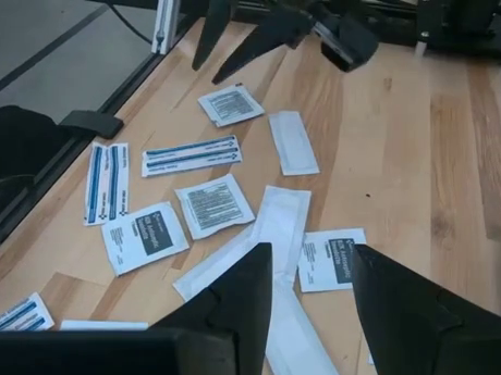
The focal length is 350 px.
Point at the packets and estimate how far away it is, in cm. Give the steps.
Position in the image: (216, 203)
Endpoints: (184, 216), (244, 196)
Size in pixels = √((244 - 184)² + (216 - 196)²) = 63 px
Actual size ≈ 5.1 cm
Depth = focal length · actual size / size in pixels = 350 · 5.1 / 63 = 28.3 cm
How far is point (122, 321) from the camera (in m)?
0.230
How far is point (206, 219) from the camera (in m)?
0.283
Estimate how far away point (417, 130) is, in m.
0.358
